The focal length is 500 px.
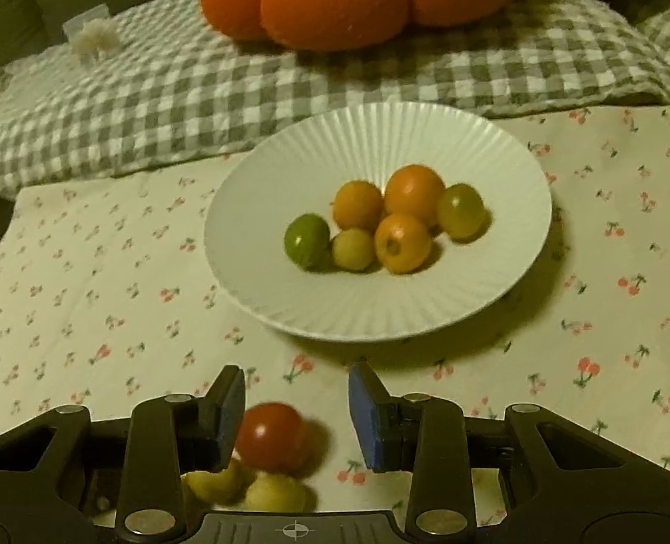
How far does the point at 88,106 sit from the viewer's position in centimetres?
48.5

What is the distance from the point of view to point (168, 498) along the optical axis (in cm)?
6.3

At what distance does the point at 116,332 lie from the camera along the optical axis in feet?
1.092

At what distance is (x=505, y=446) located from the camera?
87 mm

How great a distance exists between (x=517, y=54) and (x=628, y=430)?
31.7cm

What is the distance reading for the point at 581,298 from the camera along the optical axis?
0.260 metres

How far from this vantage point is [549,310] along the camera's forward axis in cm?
26.1

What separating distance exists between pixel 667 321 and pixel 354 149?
246 mm

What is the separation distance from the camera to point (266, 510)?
0.673 ft

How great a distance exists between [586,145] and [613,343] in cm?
17.1

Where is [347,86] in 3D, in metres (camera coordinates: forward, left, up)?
(0.411, -0.012, 0.160)

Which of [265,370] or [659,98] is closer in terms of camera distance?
[265,370]

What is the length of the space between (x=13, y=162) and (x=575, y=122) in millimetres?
605

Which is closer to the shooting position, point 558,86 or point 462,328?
point 462,328

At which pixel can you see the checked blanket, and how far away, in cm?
(230, 84), 44.0 cm

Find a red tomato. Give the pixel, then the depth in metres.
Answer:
(274, 433), 0.220 metres

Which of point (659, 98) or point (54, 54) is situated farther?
point (54, 54)

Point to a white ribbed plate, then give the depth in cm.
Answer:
[497,171], 30.9 cm

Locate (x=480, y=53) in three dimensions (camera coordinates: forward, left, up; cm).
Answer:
(39.0, -12.9, 18.8)

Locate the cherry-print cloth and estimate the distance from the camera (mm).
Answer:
[663,277], 251 mm

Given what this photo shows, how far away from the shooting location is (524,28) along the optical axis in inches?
15.51
